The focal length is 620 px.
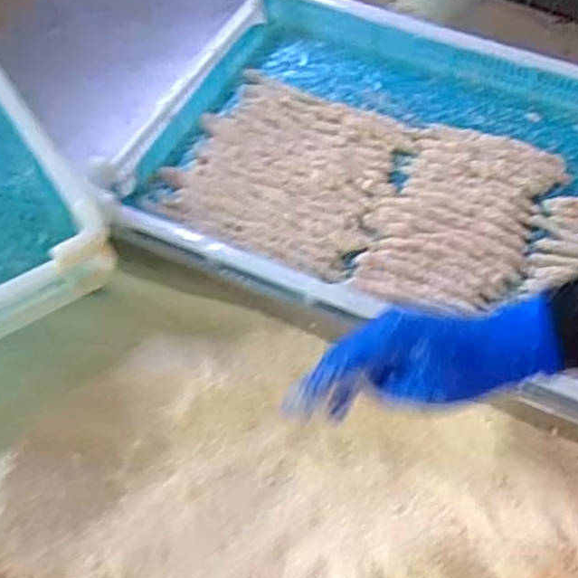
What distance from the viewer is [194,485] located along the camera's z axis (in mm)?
544

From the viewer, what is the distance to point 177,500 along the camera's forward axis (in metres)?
0.54

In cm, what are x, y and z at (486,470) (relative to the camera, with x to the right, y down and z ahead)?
(16.6, 15.4, 50.0)

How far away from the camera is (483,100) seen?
27.62 inches

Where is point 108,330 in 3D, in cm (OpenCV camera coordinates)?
(-17.4, 4.2, 62.9)

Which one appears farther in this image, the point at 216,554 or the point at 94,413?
the point at 94,413

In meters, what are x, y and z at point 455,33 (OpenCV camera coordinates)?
(0.189, -0.287, 0.702)

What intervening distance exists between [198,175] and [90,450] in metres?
0.29

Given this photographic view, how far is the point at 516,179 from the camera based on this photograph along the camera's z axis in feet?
2.03

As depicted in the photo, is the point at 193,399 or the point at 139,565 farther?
the point at 193,399

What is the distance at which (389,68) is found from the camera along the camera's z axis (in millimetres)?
747

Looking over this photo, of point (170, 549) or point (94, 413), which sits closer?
point (170, 549)

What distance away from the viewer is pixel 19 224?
60.9 cm

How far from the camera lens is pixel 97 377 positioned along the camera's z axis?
586 mm

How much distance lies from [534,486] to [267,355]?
0.26 m

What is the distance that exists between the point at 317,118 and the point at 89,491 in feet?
1.44

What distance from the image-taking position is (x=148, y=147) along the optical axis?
670 mm

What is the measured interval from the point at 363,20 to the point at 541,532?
60.9 centimetres

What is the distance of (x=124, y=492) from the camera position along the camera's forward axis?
53.8cm

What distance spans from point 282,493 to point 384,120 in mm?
404

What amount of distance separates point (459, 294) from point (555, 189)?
0.575ft
